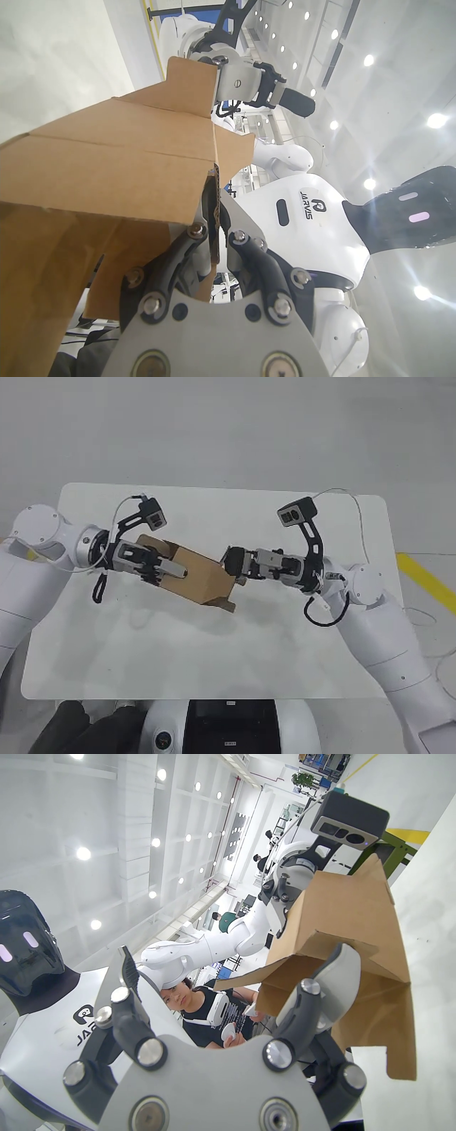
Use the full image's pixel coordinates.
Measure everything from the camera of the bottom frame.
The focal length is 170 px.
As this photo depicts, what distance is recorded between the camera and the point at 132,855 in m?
3.772

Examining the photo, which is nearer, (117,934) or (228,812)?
(117,934)

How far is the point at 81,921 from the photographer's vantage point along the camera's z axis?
353.1cm

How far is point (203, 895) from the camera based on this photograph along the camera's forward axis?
20.923 feet

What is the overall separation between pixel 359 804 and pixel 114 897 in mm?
4811

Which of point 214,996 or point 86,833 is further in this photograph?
point 86,833

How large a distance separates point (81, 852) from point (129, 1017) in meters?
4.321

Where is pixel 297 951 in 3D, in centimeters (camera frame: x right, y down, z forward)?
(5.6, 1.5, 13.0)

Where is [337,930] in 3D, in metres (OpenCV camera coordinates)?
(0.090, -0.002, 0.133)

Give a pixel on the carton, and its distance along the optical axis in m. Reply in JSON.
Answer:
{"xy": [356, 914], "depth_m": 0.143}

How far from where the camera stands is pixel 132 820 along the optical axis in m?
3.424

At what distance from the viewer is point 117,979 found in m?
0.089

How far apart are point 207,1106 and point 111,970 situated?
8.2 centimetres

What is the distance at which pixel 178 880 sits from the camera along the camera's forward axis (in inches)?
206.38

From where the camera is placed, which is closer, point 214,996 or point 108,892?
point 214,996

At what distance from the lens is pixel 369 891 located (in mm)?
159

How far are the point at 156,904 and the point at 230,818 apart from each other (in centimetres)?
363.9

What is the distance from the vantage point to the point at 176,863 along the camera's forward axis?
4.861 metres
